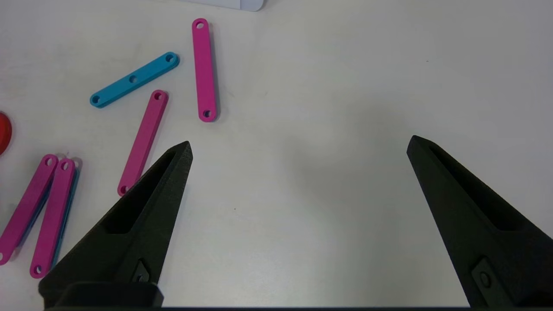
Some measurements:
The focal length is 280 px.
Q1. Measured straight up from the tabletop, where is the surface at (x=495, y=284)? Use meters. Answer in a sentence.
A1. Measured up from the tabletop, the surface at (x=495, y=284) is at 0.213 m.

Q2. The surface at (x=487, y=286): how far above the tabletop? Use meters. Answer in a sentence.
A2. The surface at (x=487, y=286) is 0.208 m above the tabletop.

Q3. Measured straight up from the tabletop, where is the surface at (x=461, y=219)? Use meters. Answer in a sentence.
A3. Relative to the tabletop, the height of the surface at (x=461, y=219) is 0.201 m.

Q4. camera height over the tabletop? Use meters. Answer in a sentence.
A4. The camera is 0.296 m above the tabletop.

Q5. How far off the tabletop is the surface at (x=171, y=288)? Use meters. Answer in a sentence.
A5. Relative to the tabletop, the height of the surface at (x=171, y=288) is 0.000 m.

